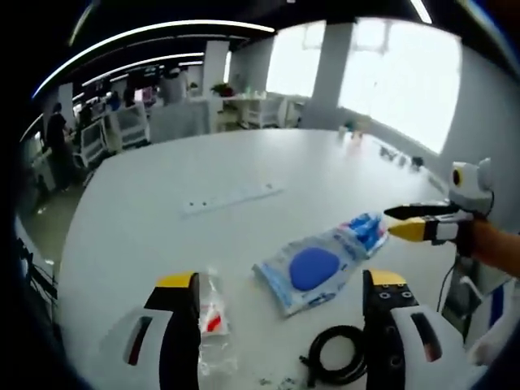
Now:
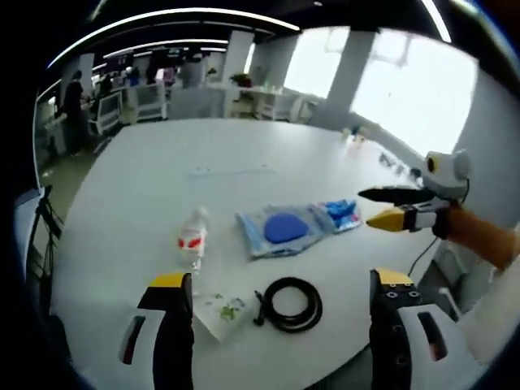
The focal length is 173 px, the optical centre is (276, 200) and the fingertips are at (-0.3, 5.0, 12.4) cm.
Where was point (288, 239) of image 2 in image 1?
[320, 281]
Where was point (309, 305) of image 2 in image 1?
[357, 351]
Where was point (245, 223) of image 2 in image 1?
[267, 274]
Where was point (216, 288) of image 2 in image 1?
[258, 371]
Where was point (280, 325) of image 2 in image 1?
[333, 380]
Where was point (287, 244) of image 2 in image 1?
[320, 289]
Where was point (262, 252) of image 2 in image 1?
[295, 307]
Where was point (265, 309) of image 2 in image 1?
[314, 371]
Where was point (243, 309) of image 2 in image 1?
[294, 386]
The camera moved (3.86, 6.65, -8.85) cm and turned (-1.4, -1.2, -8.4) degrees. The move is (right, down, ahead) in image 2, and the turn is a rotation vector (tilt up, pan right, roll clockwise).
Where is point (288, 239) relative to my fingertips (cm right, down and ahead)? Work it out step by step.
Match in image 1: (320, 281)
Lens distortion: too large to triangulate
Depth by eye ~ 37.4 cm
Right of the camera ~ 2.8 cm
Down from the camera ~ 8.6 cm
From the fingertips = (right, down, depth) - fingertips = (2.8, 8.6, 37.4) - (-0.3, 5.0, 12.4) = (3.1, 3.6, 25.0) cm
Between the fingers? no
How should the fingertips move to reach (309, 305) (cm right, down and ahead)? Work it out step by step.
Match in image 1: (357, 351)
Lens distortion: too large to triangulate
Depth by eye ~ 26.6 cm
Right of the camera ~ 5.9 cm
Down from the camera ~ 19.0 cm
From the fingertips = (right, down, depth) - fingertips = (5.9, 19.0, 26.6) - (-0.3, 5.0, 12.4) = (6.2, 14.0, 14.2) cm
Between the fingers? no
